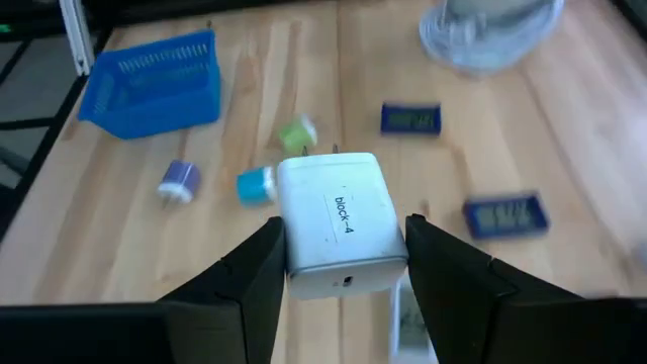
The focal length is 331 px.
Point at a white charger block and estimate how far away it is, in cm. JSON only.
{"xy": [339, 224], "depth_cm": 10.2}
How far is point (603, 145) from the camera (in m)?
0.317
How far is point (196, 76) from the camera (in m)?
0.443
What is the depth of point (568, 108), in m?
0.344
